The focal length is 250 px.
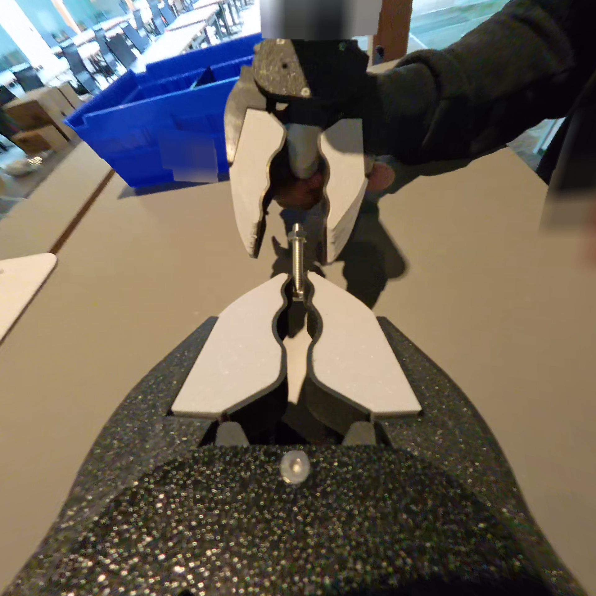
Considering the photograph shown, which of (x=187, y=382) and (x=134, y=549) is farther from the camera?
(x=187, y=382)

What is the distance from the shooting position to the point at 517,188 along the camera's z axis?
0.807 ft

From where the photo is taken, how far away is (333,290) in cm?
11.3

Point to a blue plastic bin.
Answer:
(155, 129)

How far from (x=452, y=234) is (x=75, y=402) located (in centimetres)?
35.9

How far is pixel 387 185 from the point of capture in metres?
0.196

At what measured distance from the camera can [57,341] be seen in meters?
0.252

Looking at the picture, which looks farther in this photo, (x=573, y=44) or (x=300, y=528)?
(x=573, y=44)

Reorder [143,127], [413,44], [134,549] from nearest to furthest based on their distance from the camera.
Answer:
[134,549], [143,127], [413,44]

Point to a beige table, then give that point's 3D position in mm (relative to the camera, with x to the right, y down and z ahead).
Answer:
(129, 290), at (-185, -8, 274)

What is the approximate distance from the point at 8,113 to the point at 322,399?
3.097 m

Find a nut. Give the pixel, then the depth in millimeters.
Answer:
(297, 237), 142 millimeters

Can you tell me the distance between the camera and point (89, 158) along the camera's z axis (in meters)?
0.525

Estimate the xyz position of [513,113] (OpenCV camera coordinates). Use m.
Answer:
(0.228, -0.195, 0.264)

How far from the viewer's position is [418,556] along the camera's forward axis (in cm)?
4.0

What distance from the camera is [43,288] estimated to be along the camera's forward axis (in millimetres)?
304

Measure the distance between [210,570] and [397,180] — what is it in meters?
0.333

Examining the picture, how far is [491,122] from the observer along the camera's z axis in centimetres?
26.9

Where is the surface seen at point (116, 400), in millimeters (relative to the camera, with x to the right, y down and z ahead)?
(-147, 83, 203)

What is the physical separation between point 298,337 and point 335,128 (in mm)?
147

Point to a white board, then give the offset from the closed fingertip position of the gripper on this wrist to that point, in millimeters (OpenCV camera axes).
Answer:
(22, 283), offset (-344, -8, 169)
